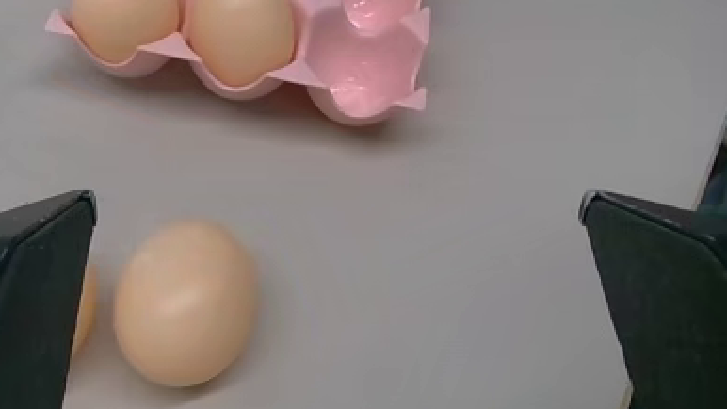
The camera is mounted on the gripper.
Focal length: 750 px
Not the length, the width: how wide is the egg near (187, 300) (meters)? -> 0.037
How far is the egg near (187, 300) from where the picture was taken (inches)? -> 7.2
